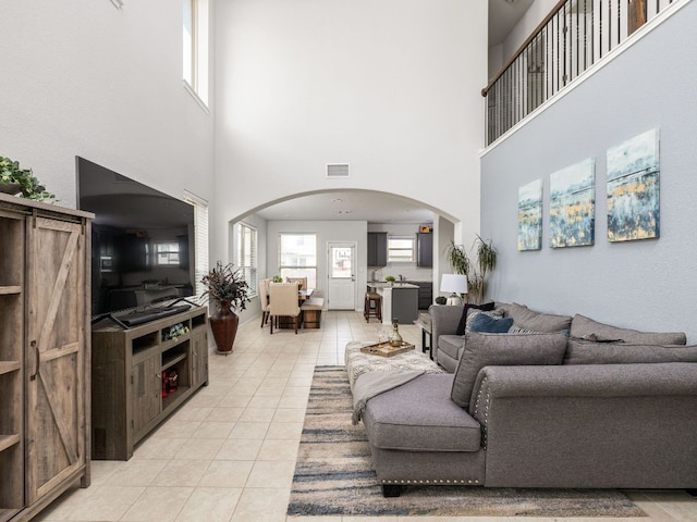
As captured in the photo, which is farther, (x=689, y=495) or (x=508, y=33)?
(x=508, y=33)

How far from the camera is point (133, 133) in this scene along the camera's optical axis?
11.5ft

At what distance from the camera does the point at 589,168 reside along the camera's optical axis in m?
3.17

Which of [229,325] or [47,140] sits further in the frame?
[229,325]

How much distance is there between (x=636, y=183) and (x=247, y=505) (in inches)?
123

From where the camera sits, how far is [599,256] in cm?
308

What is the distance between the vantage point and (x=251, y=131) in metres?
5.77

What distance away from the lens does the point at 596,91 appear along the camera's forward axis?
317 cm

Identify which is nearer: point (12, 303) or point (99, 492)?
point (12, 303)

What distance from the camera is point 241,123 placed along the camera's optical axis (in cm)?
577

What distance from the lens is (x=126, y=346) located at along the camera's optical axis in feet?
8.21

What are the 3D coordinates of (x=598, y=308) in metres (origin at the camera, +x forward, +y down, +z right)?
(3.09, 0.37, 1.97)

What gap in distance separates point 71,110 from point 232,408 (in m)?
2.60

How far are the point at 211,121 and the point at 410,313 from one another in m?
5.41

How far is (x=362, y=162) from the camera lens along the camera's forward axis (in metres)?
5.76

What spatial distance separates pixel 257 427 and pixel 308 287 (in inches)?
319

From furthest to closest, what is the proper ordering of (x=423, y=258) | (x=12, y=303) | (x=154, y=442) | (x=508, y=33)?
(x=423, y=258), (x=508, y=33), (x=154, y=442), (x=12, y=303)

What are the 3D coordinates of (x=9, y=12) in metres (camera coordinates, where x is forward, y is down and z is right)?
(2.13, -1.36, -1.85)

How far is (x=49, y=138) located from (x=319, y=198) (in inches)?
217

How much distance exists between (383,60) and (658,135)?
4.16 m

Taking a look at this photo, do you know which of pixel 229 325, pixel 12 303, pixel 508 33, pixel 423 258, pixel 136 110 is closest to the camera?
pixel 12 303

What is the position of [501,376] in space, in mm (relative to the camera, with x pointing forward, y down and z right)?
(1949, 578, 762)

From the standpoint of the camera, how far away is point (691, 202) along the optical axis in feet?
7.45
